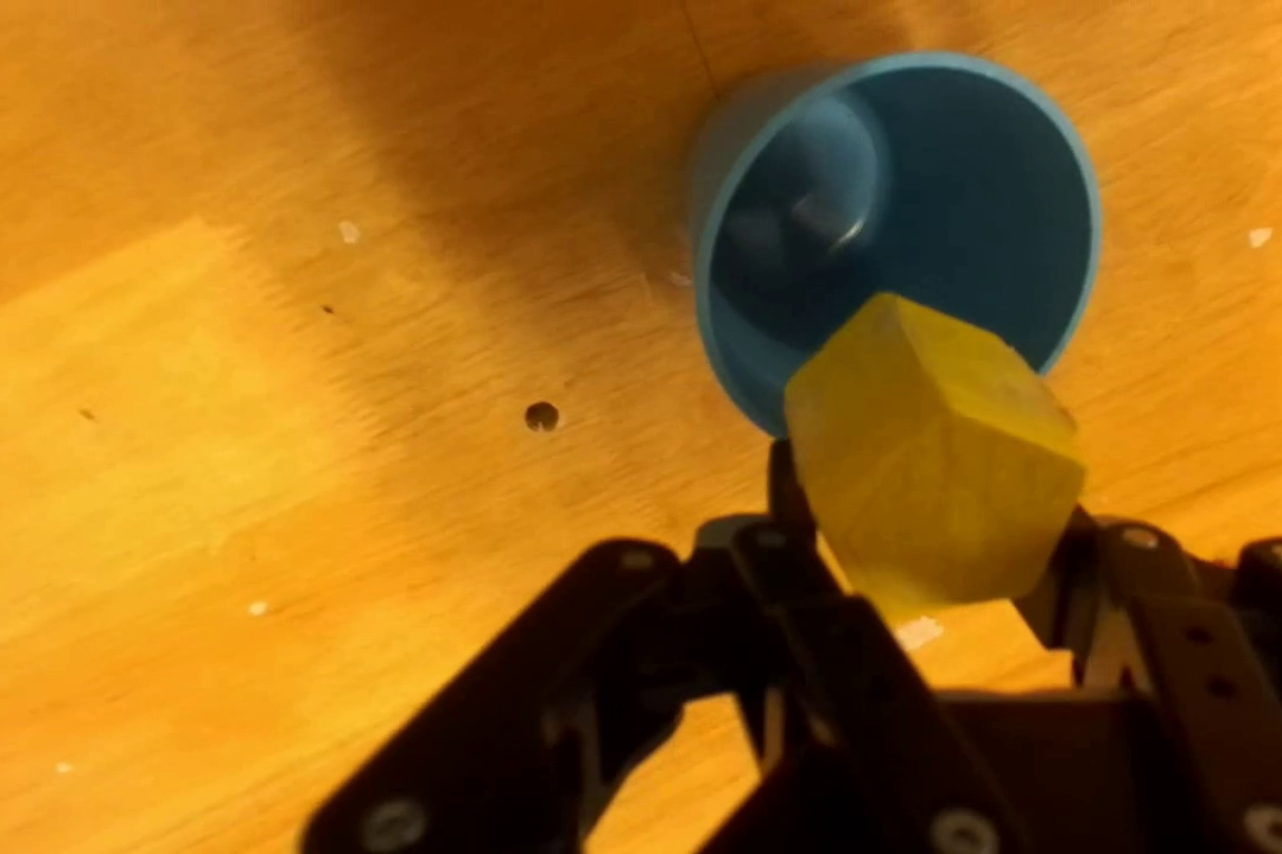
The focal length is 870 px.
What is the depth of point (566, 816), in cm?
8.5
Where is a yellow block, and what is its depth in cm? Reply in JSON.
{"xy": [939, 463], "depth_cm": 12.2}
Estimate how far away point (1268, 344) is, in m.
0.291
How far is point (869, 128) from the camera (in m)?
0.224
